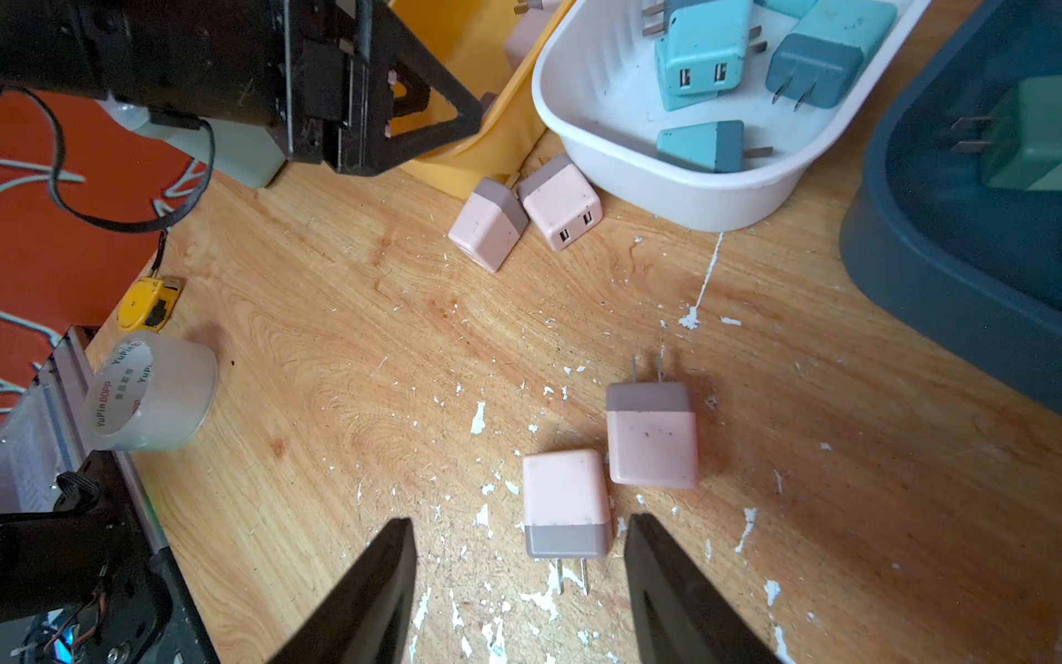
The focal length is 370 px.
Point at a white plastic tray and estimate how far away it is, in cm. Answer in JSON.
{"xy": [595, 91], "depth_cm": 26.7}
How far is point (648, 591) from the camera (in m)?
0.085
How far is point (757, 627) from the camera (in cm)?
16.6
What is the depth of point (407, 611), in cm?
8.7
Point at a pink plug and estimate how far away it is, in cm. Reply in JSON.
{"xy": [558, 197], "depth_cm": 24.0}
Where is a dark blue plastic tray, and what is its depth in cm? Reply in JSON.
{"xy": [957, 224], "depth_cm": 18.1}
